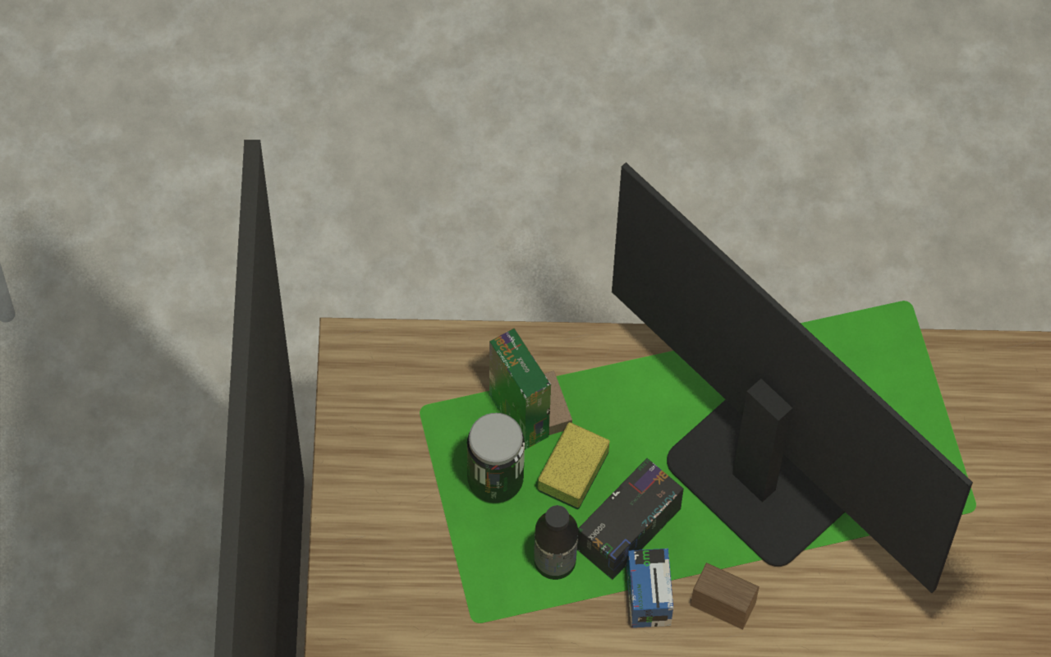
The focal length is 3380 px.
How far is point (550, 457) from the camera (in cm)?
441.4
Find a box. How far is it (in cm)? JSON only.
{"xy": [520, 387], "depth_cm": 431.1}
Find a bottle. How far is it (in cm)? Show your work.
Location: (556, 543)
Opposite edges: (535, 541), (577, 543)
Apparent size = √((577 − 535)² + (543 − 541)²) = 42 px
Real size ≈ 5.3 cm
Distance from the camera = focal length × real size ÷ apparent size = 3380 × 5.3 ÷ 42 = 426.5 cm
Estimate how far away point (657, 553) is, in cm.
432.9
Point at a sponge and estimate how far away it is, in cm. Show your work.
Location: (573, 466)
Opposite edges: (555, 499), (591, 432)
Apparent size = √((591 − 555)² + (499 − 432)²) = 76 px
Real size ≈ 10.0 cm
Distance from the camera = focal length × real size ÷ apparent size = 3380 × 10.0 ÷ 76 = 444.7 cm
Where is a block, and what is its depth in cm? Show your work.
Location: (724, 595)
Opposite edges: (696, 583), (752, 608)
Apparent size = √((752 − 696)² + (608 − 583)²) = 61 px
Real size ≈ 7.8 cm
Distance from the camera = focal length × real size ÷ apparent size = 3380 × 7.8 ÷ 61 = 432.2 cm
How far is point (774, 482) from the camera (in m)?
4.39
